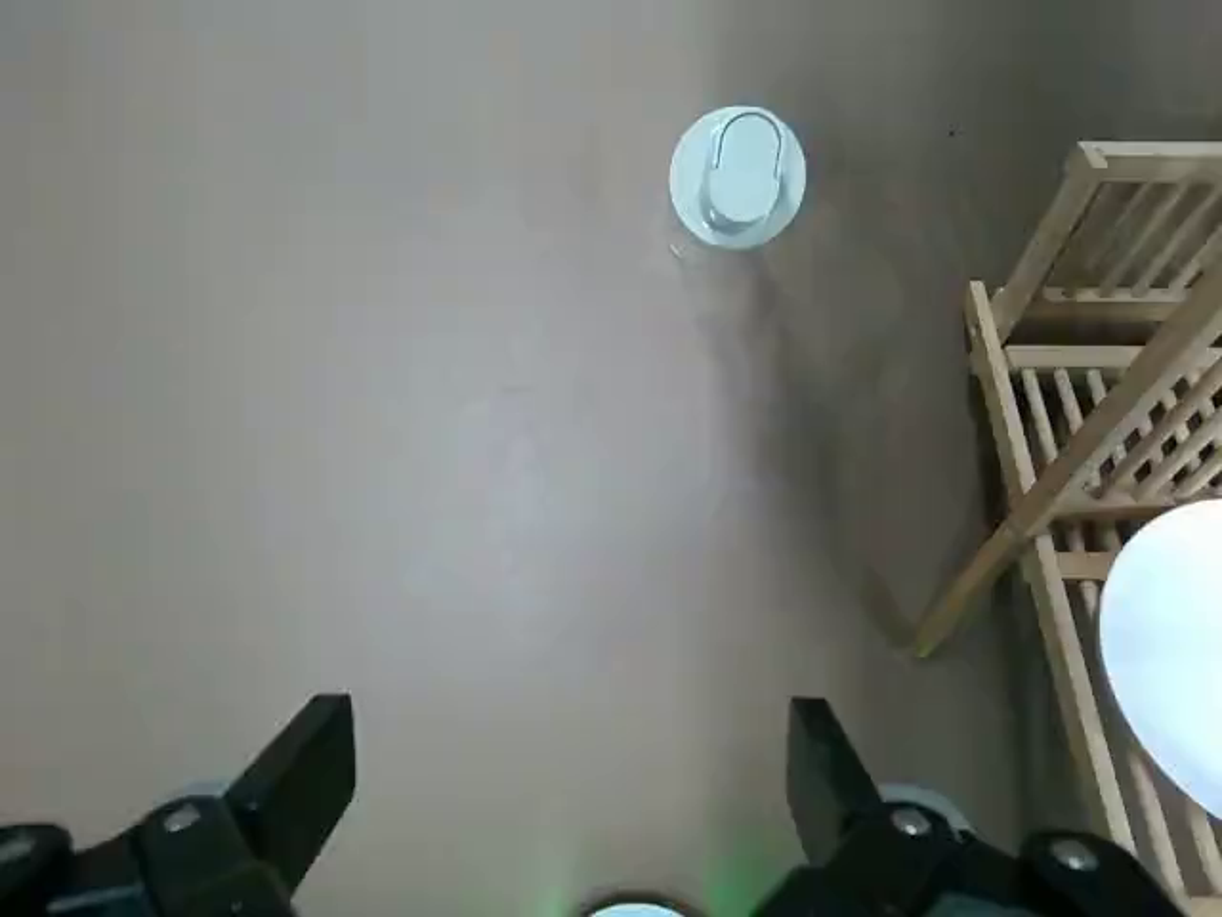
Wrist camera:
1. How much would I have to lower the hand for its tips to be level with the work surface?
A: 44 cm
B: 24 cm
A
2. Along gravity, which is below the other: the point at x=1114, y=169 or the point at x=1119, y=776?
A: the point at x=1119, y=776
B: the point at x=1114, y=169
B
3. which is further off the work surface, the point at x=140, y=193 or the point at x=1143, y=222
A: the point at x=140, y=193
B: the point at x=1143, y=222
B
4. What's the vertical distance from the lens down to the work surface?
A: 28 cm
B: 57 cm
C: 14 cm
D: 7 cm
B
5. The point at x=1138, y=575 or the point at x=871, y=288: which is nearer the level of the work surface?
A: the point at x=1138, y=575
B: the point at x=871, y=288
B
